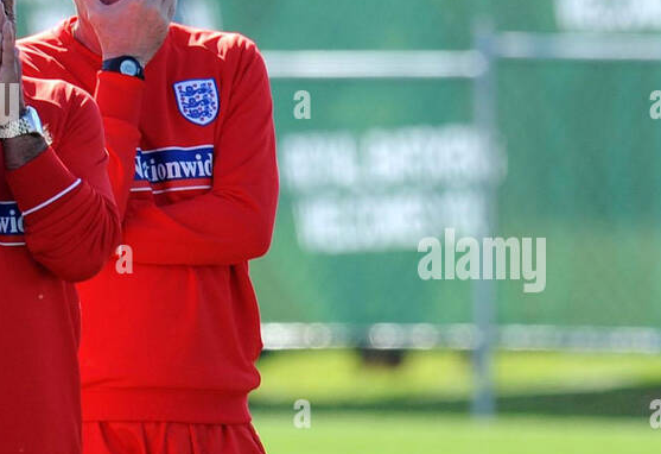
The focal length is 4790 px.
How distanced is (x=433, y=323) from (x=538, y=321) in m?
0.91

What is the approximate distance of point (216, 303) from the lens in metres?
11.9

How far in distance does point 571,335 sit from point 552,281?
1.43 feet

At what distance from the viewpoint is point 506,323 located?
3622cm

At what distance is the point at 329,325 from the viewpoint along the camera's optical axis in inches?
1447

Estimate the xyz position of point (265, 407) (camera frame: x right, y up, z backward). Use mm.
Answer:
(-508, -1400, -37265)

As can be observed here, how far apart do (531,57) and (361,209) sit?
5.84 feet

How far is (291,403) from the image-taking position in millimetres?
38478

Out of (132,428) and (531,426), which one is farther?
(531,426)

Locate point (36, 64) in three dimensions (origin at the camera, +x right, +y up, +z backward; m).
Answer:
(-0.72, 0.40, -11.83)

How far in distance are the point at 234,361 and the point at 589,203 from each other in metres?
24.8

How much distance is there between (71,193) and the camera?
10362 millimetres

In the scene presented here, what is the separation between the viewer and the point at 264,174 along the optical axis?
476 inches

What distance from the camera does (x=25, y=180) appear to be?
10334 millimetres

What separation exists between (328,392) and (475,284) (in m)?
3.90

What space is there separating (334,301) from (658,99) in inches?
115

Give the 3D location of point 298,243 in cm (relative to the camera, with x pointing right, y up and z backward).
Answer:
(-25, -12, -3684)

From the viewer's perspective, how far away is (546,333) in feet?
118

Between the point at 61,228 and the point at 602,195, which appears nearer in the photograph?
the point at 61,228

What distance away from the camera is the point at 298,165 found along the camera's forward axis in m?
36.8
